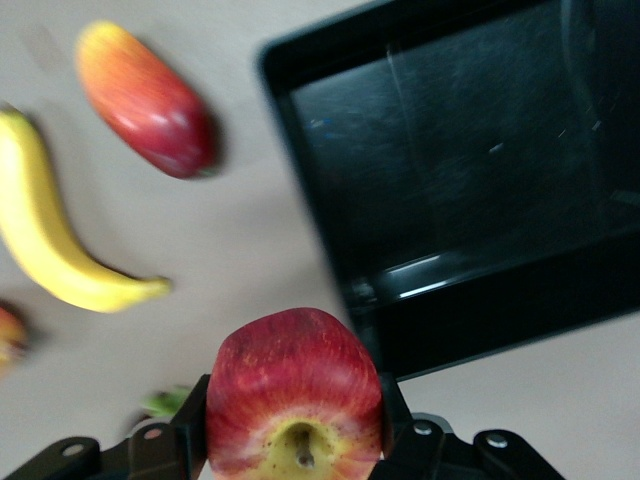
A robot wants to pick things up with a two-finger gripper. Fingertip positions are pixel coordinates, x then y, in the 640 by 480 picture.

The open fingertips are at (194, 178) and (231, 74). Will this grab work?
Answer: No

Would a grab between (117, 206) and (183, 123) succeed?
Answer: No

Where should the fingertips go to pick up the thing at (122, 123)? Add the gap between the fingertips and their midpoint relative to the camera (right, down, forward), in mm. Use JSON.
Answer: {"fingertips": [[121, 145], [192, 66]], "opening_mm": 83, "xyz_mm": [-127, -104, 291]}

